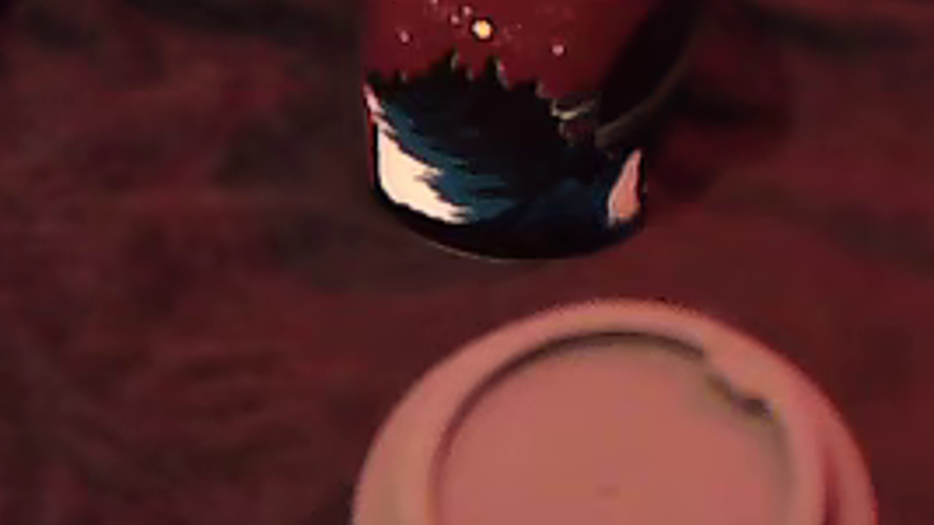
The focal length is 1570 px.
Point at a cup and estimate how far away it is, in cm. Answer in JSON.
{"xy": [561, 50], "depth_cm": 32.3}
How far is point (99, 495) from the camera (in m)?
0.275
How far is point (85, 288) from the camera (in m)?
0.322
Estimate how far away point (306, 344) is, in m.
0.319
